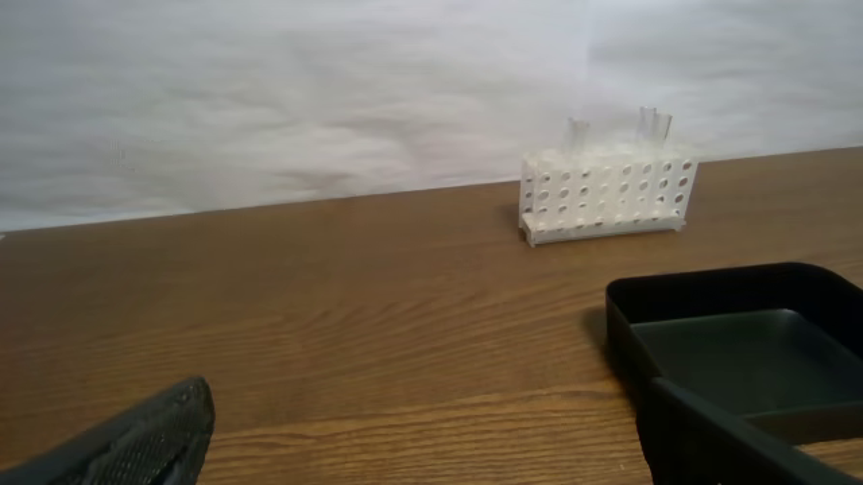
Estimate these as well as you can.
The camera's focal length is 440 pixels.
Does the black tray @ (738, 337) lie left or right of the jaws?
Right
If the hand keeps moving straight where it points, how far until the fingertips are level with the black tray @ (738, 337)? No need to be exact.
218 mm
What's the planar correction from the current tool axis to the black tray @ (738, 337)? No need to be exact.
236 mm right, then 145 mm down
